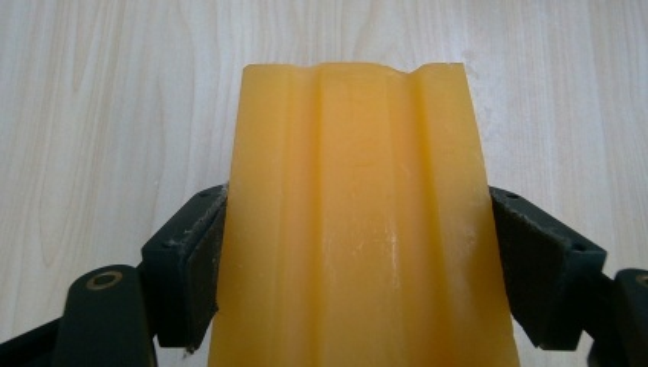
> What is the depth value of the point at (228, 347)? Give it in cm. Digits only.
7.5
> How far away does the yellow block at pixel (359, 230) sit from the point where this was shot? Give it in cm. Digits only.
8.1
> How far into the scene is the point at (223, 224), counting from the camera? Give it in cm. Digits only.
8.2
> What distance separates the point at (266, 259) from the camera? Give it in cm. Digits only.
7.9
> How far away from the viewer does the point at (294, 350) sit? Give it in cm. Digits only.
7.4
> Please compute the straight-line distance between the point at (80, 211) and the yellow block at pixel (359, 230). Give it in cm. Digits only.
17.9
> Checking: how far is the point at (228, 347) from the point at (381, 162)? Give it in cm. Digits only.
5.7
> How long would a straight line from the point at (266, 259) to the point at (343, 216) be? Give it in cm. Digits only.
2.1
